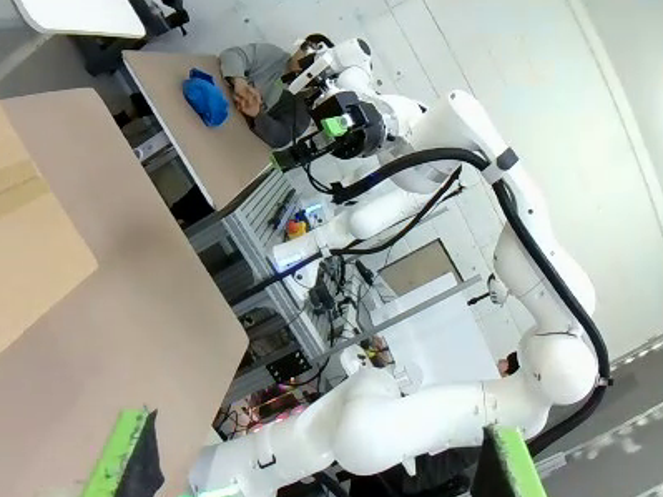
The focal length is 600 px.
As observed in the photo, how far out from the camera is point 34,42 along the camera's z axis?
48.83 inches

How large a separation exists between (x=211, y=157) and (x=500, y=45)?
2.063 meters

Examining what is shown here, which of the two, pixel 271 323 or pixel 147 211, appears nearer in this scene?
pixel 147 211

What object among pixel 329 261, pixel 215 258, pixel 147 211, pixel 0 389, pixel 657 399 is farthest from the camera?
pixel 657 399

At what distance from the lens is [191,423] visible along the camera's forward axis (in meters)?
0.859

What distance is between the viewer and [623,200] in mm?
3506

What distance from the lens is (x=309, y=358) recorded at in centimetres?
207.8

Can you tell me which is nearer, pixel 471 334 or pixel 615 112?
pixel 471 334

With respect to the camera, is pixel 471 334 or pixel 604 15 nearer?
pixel 471 334

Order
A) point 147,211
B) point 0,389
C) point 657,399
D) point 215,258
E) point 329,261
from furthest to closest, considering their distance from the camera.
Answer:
point 657,399 → point 329,261 → point 215,258 → point 147,211 → point 0,389

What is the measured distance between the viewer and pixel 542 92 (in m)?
3.334

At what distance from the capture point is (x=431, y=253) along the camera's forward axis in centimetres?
273.8

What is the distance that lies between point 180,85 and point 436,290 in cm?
116.3

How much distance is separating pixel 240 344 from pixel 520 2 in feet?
9.425

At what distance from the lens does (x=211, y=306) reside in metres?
1.109

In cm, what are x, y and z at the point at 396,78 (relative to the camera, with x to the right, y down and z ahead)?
(37.9, -97.4, 337.3)

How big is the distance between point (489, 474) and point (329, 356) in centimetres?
198.9

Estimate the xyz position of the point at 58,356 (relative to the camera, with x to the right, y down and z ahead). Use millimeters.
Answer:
(-327, 128, 667)

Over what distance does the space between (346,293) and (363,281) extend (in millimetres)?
279

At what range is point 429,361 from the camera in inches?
83.78

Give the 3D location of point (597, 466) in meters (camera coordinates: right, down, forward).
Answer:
(1.524, 1.203, 3.040)

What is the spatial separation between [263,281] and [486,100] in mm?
2071

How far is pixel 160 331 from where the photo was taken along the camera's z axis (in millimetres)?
904
